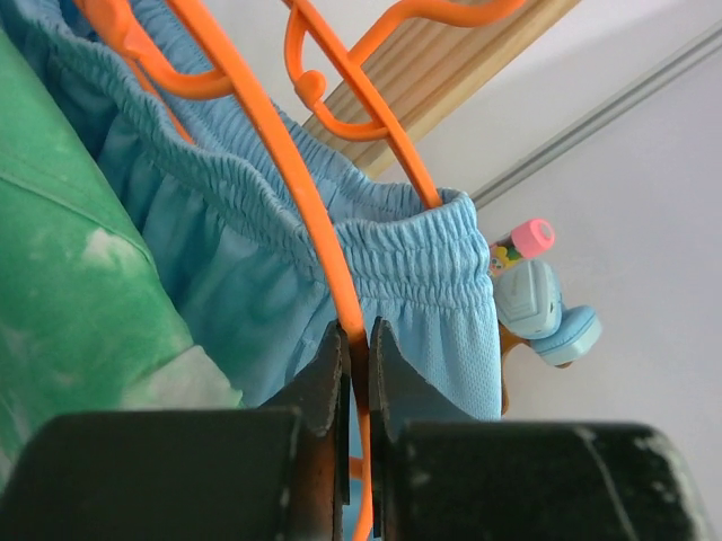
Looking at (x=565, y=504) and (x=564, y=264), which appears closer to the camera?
(x=565, y=504)

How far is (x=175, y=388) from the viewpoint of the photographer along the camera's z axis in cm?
16.4

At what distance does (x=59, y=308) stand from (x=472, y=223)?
5.99 inches

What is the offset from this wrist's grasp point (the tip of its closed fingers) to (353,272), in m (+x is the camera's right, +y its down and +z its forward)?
(-0.004, -0.019, 0.032)

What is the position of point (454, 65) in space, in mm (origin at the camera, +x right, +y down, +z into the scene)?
(36, -86, 183)

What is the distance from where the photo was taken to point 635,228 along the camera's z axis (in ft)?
2.42

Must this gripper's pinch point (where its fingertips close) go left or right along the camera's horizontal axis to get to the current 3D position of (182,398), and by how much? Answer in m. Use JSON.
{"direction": "left", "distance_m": 0.067}

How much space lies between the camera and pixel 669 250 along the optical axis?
70.9 cm

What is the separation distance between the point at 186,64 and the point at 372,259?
0.453ft

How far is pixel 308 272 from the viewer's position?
0.651 ft

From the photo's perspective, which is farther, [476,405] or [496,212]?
[496,212]

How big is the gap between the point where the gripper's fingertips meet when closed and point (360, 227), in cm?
3.8

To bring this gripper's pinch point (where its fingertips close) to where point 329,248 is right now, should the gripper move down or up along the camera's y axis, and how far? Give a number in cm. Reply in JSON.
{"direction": "up", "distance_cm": 2.6}

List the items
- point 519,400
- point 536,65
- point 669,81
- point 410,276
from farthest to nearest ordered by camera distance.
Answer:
point 519,400 → point 669,81 → point 536,65 → point 410,276

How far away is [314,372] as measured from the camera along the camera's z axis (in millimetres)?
97

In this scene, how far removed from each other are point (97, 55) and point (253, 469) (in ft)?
0.70

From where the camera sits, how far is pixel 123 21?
0.437ft

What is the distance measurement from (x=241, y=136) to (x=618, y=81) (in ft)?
2.31

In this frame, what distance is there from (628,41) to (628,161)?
206 millimetres

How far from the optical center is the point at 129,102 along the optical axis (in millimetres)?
189

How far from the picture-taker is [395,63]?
20.1 centimetres

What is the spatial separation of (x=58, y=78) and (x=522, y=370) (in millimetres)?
851

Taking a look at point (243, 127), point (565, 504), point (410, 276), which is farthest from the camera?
point (243, 127)

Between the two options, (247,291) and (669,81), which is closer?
(247,291)

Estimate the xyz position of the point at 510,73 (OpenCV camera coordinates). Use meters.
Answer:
(0.182, -0.253, 0.558)

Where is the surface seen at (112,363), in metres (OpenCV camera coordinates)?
(-0.090, 0.032, 0.154)

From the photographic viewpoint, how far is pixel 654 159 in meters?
0.71
